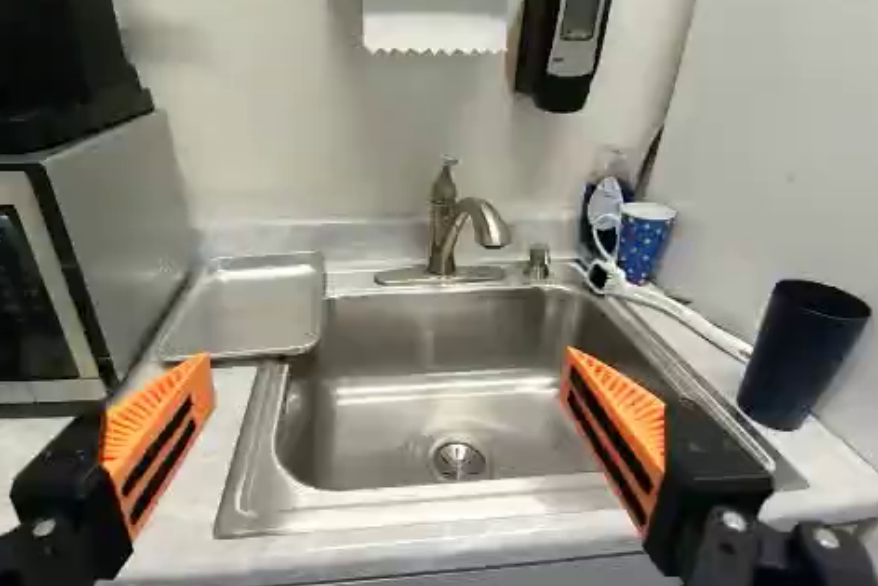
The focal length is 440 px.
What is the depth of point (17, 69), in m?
0.52
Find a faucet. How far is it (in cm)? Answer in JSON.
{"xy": [454, 224], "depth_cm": 76.2}
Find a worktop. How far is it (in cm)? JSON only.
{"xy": [534, 546], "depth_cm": 43.0}
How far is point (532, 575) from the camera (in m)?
0.45
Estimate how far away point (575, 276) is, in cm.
88.5
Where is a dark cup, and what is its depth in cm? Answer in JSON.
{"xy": [798, 359], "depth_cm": 49.1}
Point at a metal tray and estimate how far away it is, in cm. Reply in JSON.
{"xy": [252, 307], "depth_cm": 78.2}
